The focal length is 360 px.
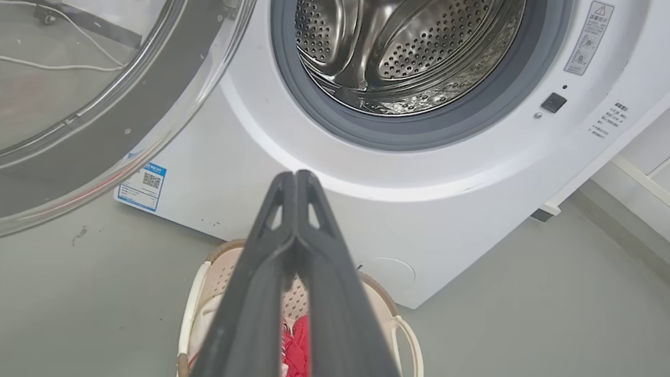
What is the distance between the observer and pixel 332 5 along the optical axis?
0.748 m

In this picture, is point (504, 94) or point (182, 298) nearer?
point (504, 94)

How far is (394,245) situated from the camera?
0.634m

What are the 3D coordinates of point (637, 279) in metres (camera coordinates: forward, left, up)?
(1.415, -1.117, -0.336)

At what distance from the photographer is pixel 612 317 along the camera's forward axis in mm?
1148

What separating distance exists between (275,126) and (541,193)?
397mm

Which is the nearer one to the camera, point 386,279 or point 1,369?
point 1,369

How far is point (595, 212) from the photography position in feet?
5.378

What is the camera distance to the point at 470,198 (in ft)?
1.832

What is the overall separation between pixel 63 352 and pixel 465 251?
61.2cm

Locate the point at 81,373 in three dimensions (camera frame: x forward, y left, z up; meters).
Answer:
(0.447, 0.324, -0.239)

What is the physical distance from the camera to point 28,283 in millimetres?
482

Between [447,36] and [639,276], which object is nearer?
[447,36]

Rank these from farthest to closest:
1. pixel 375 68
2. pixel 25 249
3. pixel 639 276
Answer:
1. pixel 639 276
2. pixel 375 68
3. pixel 25 249

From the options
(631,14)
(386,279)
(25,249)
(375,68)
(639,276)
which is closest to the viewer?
(631,14)

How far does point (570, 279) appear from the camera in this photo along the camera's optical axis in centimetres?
119.7

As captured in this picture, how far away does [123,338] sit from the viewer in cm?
49.9

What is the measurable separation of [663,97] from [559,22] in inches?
6.54

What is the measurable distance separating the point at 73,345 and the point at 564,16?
73.1cm

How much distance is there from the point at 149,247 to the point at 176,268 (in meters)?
0.062

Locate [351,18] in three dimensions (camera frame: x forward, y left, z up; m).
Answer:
(0.763, -0.037, 0.368)

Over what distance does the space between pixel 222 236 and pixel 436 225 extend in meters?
0.365

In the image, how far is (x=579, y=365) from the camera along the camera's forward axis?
36.29 inches
